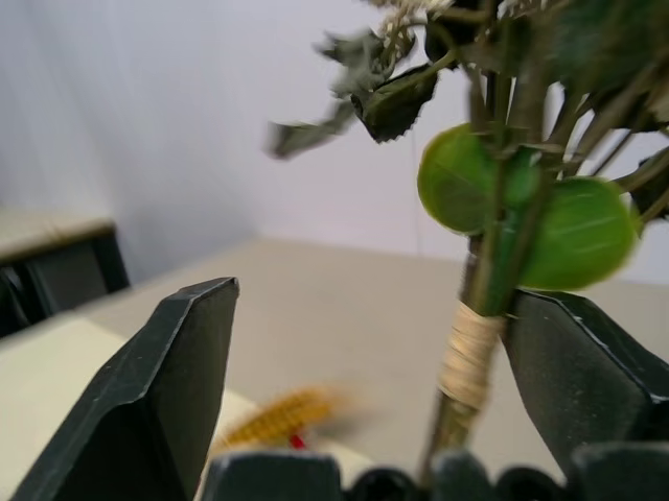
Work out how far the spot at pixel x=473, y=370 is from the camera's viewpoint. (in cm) It's about 10.3 cm away.
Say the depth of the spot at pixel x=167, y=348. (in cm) Close to 6.5 cm.
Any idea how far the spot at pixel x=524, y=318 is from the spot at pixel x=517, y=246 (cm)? 1.8 cm or so.
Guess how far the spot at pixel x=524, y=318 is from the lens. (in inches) About 3.4 in from the camera.
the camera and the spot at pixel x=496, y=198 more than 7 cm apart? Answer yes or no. yes
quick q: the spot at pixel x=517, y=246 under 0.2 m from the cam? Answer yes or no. yes
